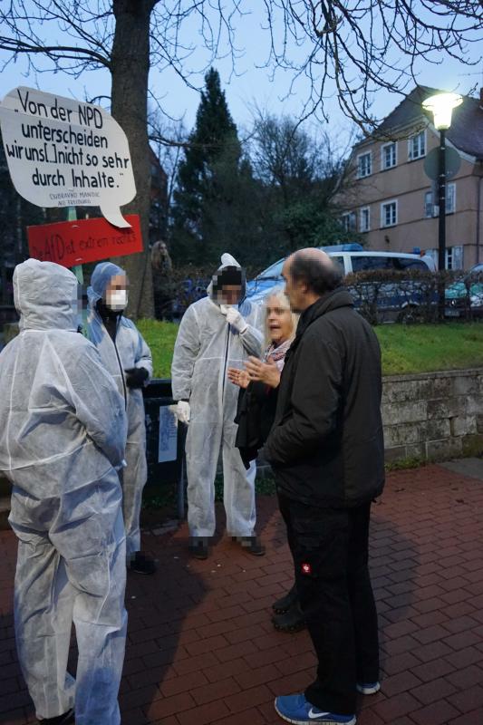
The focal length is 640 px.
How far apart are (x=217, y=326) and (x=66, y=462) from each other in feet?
7.17

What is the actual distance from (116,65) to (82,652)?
23.5 feet

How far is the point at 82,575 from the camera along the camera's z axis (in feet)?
7.82

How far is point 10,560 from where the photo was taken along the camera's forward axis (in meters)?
4.31

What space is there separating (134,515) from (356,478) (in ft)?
6.51

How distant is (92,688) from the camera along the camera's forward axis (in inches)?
93.1

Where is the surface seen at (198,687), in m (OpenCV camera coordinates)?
(-0.20, 1.50, 2.97)

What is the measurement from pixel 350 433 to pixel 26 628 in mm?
1474

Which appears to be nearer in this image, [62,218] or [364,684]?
[364,684]

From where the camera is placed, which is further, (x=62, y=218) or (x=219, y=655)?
(x=62, y=218)

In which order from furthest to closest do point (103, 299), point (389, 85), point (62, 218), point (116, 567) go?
point (62, 218), point (389, 85), point (103, 299), point (116, 567)

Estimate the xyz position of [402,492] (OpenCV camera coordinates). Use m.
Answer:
(1.46, 1.18, 5.81)

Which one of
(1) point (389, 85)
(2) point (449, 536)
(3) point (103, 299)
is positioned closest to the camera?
(3) point (103, 299)

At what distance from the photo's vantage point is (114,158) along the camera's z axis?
403cm

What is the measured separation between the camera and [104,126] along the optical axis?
3971 mm

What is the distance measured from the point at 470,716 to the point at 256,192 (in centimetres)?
2715

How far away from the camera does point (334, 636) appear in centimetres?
258

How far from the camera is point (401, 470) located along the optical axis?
6.45m

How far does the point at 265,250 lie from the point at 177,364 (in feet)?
78.1

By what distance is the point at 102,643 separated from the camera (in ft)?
7.85

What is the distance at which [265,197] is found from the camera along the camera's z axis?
28188 mm

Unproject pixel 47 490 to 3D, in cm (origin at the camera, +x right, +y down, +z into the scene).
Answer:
(-70, 46, 233)

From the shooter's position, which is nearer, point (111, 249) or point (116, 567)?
point (116, 567)
